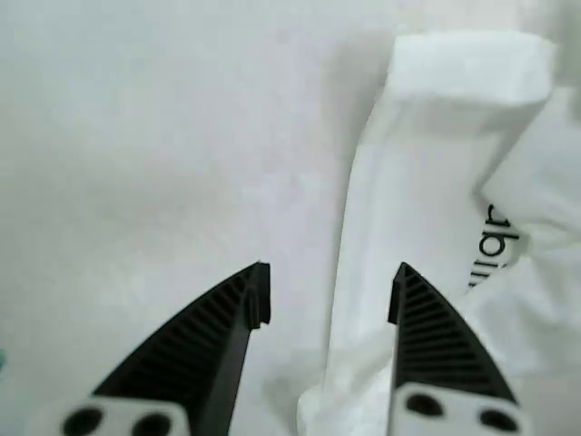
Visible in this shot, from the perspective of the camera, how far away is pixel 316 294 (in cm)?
22.7

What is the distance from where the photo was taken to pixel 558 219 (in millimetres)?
205

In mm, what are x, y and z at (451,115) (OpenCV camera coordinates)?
(77, -49, 196)

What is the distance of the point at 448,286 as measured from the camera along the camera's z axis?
21.7cm

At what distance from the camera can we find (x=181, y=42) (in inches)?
7.77

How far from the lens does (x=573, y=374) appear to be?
22.7 cm

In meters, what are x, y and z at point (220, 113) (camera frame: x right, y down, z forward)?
(-0.035, -0.053, 0.204)

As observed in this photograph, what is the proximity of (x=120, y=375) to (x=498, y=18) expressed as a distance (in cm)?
20.3

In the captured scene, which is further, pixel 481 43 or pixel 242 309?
pixel 481 43

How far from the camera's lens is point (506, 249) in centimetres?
21.0

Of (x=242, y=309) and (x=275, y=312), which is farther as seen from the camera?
(x=275, y=312)

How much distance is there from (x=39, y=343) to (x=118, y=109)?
15.0 centimetres

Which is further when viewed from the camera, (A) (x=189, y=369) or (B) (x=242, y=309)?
(B) (x=242, y=309)

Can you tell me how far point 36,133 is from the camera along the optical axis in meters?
0.213

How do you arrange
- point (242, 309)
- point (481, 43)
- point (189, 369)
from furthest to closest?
1. point (481, 43)
2. point (242, 309)
3. point (189, 369)

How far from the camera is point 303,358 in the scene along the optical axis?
0.781 ft

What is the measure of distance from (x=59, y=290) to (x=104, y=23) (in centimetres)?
14.6

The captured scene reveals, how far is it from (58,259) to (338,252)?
6.13 inches

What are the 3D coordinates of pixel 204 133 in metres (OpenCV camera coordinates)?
(-0.043, -0.043, 0.207)

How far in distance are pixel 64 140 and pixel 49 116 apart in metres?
0.013

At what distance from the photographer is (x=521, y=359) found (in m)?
0.226

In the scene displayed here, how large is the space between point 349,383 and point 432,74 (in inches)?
6.82

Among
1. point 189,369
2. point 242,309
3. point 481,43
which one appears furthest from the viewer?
point 481,43
